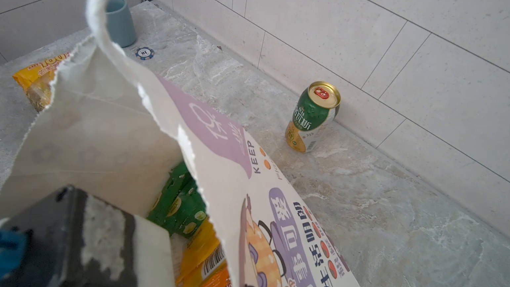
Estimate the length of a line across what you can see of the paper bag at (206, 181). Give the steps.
True size ~ 26.0 cm
Edges: (53, 89), (347, 266)
Apparent size = sqrt((347 - 53)**2 + (266 - 89)**2) = 343 px
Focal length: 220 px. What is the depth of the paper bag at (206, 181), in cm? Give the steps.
Distance = focal length * true size / apparent size = 220 * 26.0 / 343 = 16.7 cm
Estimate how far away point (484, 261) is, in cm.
38.2
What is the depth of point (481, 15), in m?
0.286
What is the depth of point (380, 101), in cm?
42.8
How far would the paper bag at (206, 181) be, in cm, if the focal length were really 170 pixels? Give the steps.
Distance = focal length * true size / apparent size = 170 * 26.0 / 343 = 12.9 cm
